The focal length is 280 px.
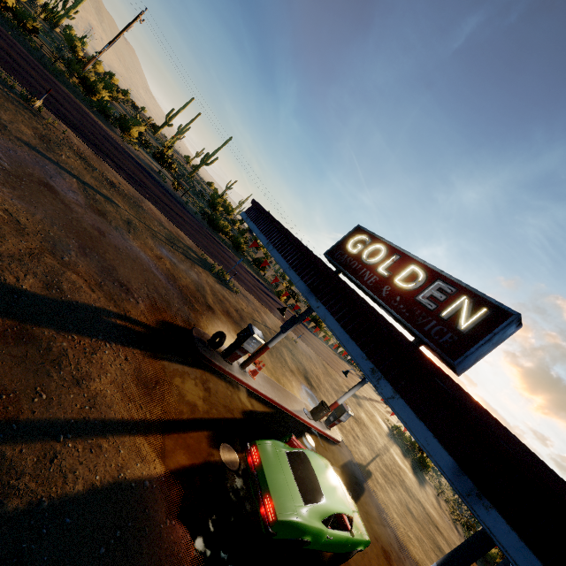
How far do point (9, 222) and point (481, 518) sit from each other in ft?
31.5

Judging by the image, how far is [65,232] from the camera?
798 centimetres

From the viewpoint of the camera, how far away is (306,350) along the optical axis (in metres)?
25.5

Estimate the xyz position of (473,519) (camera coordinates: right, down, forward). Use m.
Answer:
(24.88, 30.88, 36.94)

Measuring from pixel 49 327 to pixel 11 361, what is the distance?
105cm

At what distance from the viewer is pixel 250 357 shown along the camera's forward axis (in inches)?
432

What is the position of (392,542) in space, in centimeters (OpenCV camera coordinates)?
(463, 1101, 1201)

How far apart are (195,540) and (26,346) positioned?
4.32 meters

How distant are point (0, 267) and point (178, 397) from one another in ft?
14.9

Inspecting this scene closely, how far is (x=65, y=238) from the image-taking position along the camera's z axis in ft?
25.4

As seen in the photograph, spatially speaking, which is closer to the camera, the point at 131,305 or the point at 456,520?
the point at 131,305

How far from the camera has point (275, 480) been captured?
6164 millimetres

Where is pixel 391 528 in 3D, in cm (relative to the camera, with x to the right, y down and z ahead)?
(501, 1135, 1309)

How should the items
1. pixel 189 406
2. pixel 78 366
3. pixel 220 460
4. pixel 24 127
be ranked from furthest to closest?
pixel 24 127 → pixel 189 406 → pixel 220 460 → pixel 78 366

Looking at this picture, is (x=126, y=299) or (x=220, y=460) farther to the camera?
(x=126, y=299)

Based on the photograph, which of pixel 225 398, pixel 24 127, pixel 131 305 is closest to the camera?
pixel 131 305

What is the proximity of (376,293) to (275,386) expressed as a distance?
24.6 ft

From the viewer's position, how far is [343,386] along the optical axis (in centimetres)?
2831

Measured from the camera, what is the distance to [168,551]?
14.1 feet

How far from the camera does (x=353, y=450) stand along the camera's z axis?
16.9 metres

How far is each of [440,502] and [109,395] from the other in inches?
1424

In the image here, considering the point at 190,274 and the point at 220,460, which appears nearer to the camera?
the point at 220,460

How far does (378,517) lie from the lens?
12609mm
